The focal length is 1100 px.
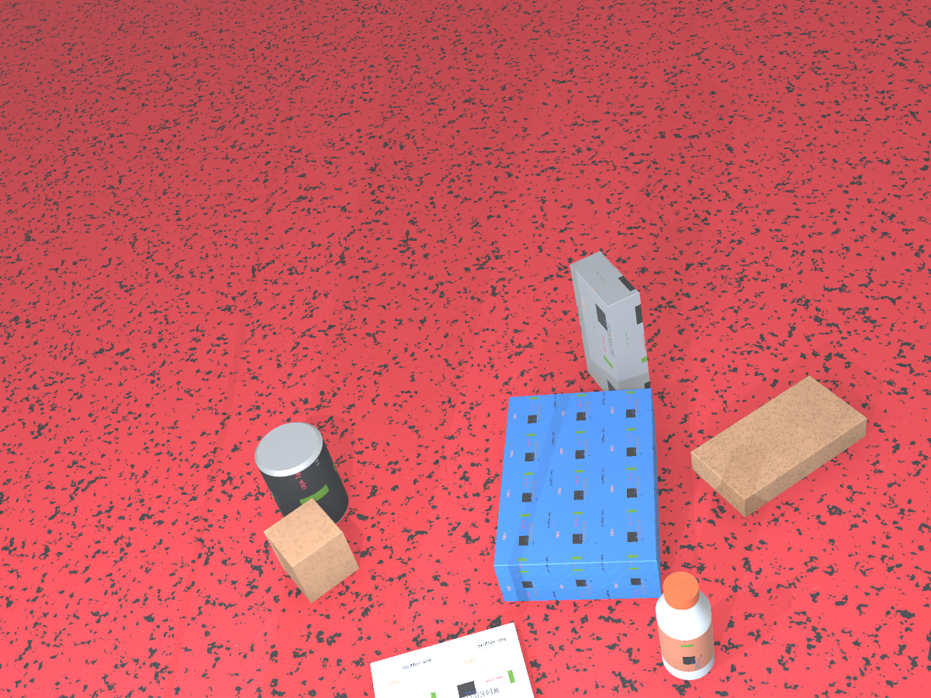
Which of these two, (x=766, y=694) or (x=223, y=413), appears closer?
(x=766, y=694)

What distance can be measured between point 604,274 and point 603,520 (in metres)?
0.26

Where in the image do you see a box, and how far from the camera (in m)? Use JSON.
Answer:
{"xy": [610, 324], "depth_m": 1.138}

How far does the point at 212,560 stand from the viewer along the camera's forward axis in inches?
47.40

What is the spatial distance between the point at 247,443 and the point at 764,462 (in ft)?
1.98

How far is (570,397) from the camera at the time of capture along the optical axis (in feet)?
3.89

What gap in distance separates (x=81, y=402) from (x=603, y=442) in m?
0.71

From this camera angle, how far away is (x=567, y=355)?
1.32m

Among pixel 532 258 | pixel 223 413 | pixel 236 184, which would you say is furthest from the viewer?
pixel 236 184

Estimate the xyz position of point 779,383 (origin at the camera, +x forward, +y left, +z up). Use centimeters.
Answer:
(122.5, -35.1, -3.9)

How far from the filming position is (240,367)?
4.669 feet

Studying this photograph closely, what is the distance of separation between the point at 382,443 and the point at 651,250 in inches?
17.30

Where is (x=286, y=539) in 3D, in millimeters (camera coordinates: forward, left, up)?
(1118, 182, -194)

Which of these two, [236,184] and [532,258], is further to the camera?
[236,184]

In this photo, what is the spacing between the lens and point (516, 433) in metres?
1.16

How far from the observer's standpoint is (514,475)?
112.4cm

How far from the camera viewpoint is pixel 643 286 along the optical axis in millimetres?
1382

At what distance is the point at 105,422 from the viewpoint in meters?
1.40
